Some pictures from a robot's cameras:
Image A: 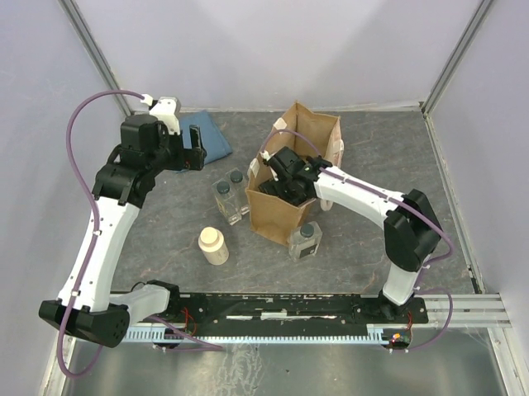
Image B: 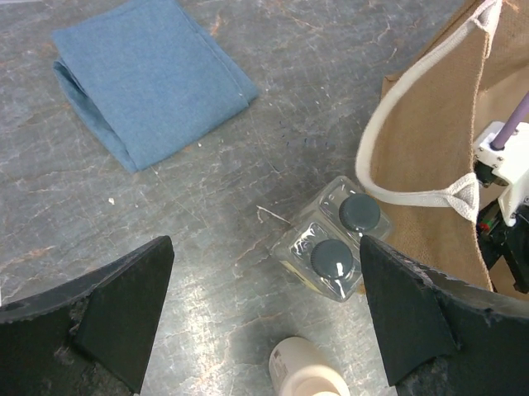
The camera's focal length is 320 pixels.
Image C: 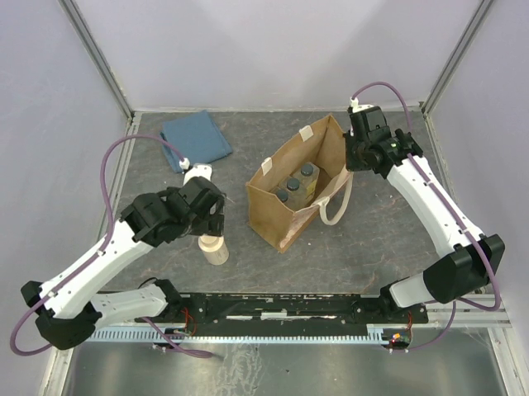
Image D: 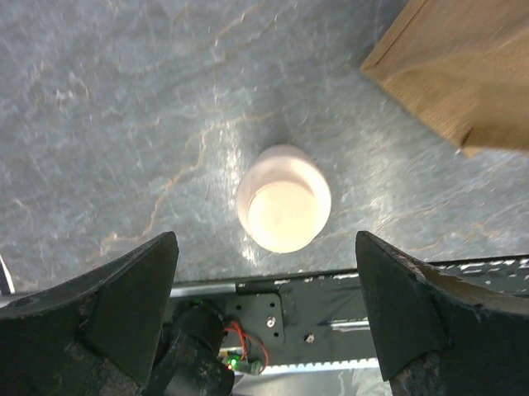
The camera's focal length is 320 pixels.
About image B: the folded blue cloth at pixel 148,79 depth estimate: 45.1 cm
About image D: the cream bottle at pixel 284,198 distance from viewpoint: 19.8 cm
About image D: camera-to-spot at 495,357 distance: 5.8 cm
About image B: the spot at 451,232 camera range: 25.1 cm
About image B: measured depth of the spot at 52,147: 44.8 cm
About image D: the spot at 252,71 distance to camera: 32.8 cm
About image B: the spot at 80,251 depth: 42.7 cm
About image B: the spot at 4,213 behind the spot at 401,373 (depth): 32.5 cm
